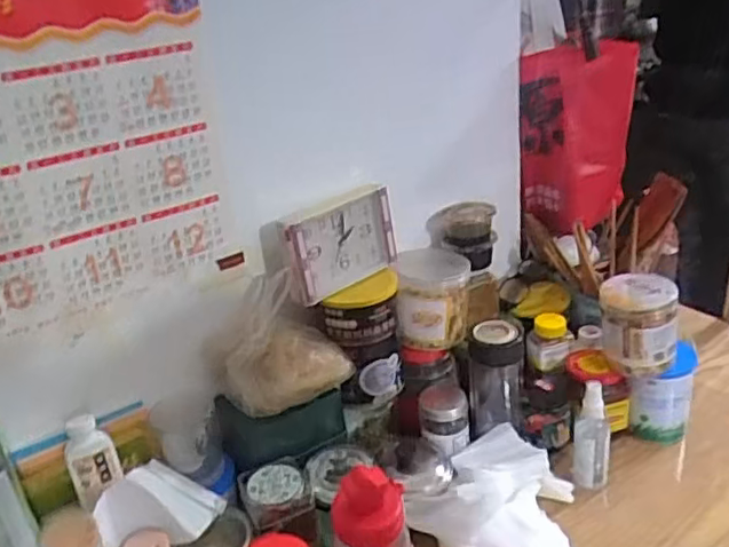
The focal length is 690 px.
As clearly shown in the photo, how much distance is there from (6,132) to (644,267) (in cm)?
86.1

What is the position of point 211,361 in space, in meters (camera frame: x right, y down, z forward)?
(-0.174, 0.099, 0.767)

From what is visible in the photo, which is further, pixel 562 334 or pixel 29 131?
pixel 562 334

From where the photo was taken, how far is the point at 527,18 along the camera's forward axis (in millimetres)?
1020

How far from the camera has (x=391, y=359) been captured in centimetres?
80.7

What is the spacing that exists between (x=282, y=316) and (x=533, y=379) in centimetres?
35.0

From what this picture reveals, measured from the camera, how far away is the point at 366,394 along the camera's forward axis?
0.81 m

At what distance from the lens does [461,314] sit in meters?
0.87

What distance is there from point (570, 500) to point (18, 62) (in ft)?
2.45

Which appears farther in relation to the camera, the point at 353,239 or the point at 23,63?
the point at 353,239

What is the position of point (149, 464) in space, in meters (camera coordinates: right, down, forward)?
(-0.227, 0.201, 0.711)

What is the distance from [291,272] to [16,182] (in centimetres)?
28.9

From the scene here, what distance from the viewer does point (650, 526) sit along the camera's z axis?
2.628 feet

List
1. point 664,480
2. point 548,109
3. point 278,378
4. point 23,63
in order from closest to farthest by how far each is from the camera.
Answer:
point 23,63, point 278,378, point 664,480, point 548,109

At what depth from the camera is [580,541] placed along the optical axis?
78.6 cm

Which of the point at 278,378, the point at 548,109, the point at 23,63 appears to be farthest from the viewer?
the point at 548,109

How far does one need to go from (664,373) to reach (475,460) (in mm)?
262

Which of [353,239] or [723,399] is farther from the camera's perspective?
[723,399]

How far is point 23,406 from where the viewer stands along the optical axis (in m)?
0.66

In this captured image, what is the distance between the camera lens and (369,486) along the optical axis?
24.14 inches

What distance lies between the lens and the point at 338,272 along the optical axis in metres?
0.78

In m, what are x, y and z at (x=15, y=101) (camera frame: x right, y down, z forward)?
(-0.299, -0.148, 0.570)

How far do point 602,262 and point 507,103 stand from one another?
0.28 meters
